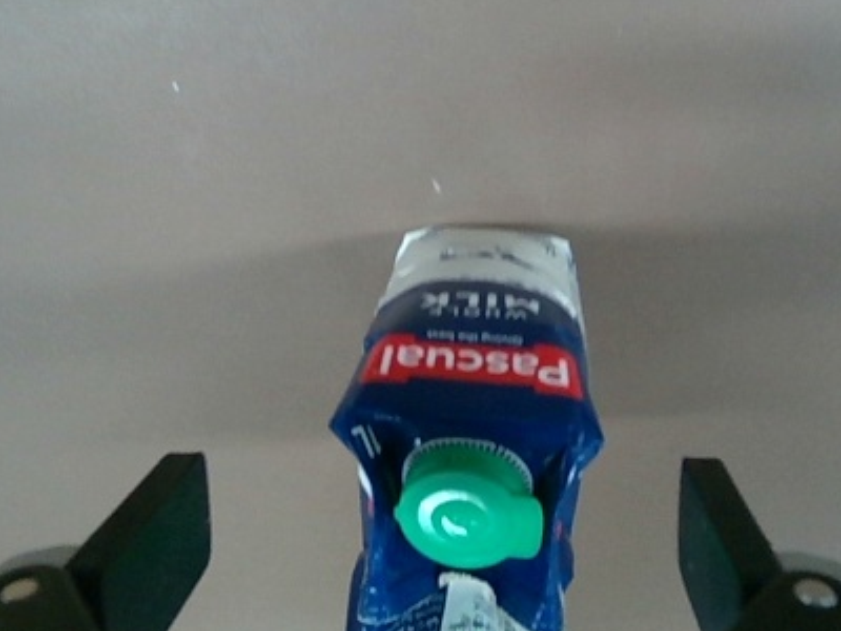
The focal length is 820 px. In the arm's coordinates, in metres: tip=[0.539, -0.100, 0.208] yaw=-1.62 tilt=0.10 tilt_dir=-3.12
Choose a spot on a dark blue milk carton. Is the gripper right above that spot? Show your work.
Dark blue milk carton: at (467, 421)
Where the gripper would land: (450, 426)
Gap right in the picture ≈ 0.004 m
Gap up in the picture ≈ 0.000 m
Picture right, in the arm's axes = (cos(yaw), sin(yaw)) = (cos(-1.62), sin(-1.62)) = (-0.049, -0.999)
Picture up, in the arm's axes = (-sin(yaw), cos(yaw)) = (0.999, -0.049)
Move = gap right × picture right + gap up × picture up = 0.004 × (-0.049, -0.999) + 0.000 × (0.999, -0.049) = (0.000, -0.004) m
Target = tip + move = (0.539, -0.100) + (0.000, -0.004) = (0.539, -0.104) m
Distance to move = √(0.000² + (-0.004)²) = 0.004 m
Lined up (within 0.02 m)? 0.004 < 0.02, so yes
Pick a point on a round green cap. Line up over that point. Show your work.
Round green cap: at (467, 510)
Where the gripper would land: (450, 426)
Gap right in the picture ≈ 0.004 m
Gap up in the picture ≈ -0.017 m
Picture right, in the arm's axes = (cos(yaw), sin(yaw)) = (cos(-1.62), sin(-1.62)) = (-0.049, -0.999)
Picture up, in the arm's axes = (-sin(yaw), cos(yaw)) = (0.999, -0.049)
Move = gap right × picture right + gap up × picture up = 0.004 × (-0.049, -0.999) + (-0.017) × (0.999, -0.049) = (-0.017, -0.003) m
Target = tip + move = (0.539, -0.100) + (-0.017, -0.003) = (0.522, -0.103) m
Distance to move = √((-0.017)² + (-0.003)²) = 0.017 m
Already lined up (within 0.02 m)? 0.017 < 0.02, so yes
